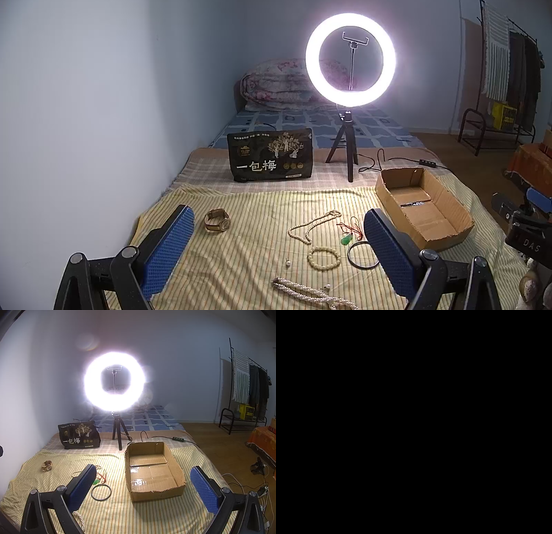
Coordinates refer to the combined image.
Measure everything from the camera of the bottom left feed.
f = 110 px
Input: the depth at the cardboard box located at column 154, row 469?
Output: 1.3ft
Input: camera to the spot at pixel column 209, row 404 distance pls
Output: 5.9ft
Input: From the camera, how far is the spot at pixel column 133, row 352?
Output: 5.1ft
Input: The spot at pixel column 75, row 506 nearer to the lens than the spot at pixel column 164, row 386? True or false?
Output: true
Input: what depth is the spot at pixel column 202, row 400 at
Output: 5.9ft
